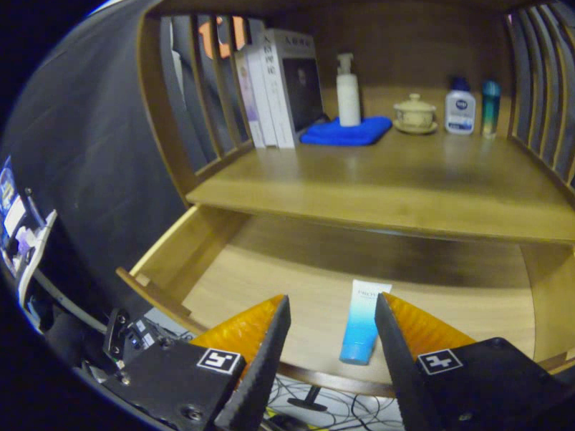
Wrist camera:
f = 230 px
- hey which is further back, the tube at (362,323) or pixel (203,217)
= pixel (203,217)
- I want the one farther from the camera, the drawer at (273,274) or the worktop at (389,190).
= drawer
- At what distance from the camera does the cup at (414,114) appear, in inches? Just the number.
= 12.8
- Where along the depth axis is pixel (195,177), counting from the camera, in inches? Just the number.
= 13.7
